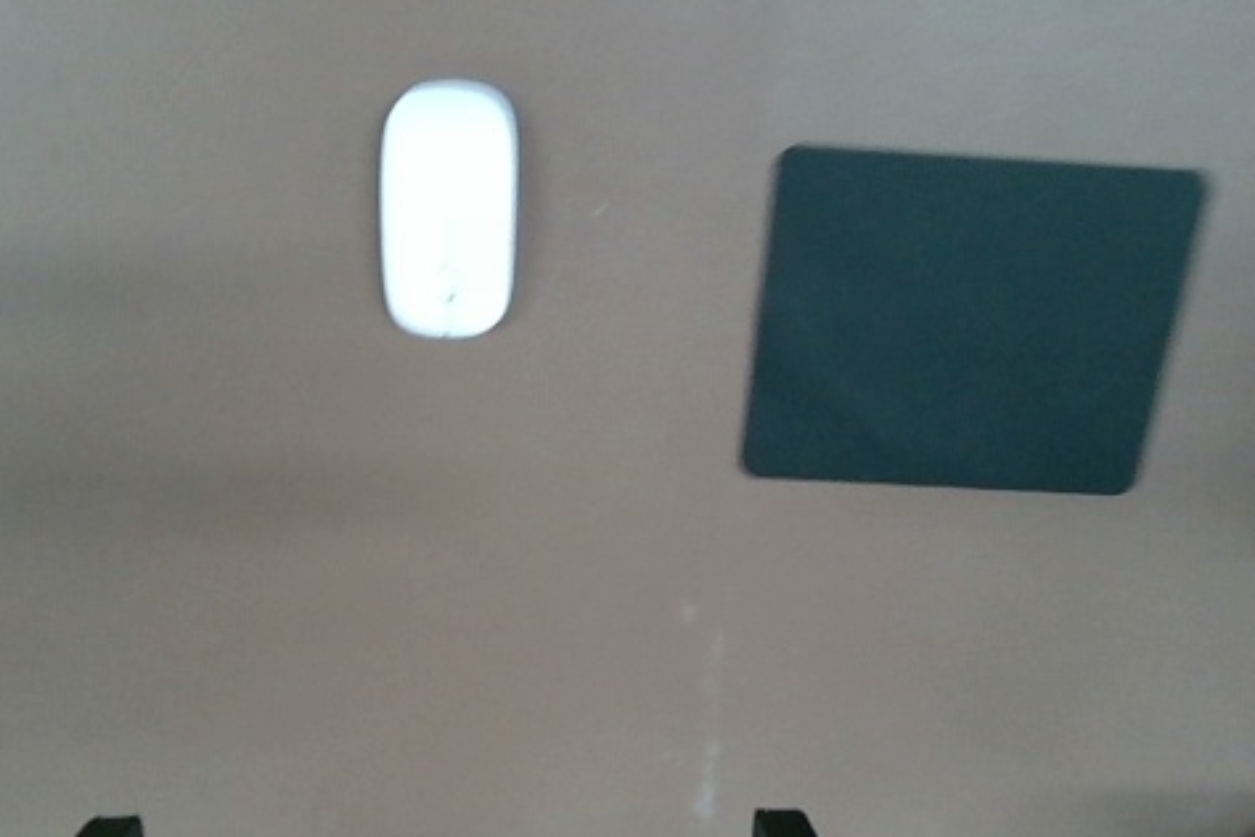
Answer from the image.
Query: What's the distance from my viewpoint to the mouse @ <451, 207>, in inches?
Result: Maybe 18.4in.
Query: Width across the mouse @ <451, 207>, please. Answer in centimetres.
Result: It measures about 6.3cm.
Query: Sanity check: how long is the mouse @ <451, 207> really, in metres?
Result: 0.115m or so.
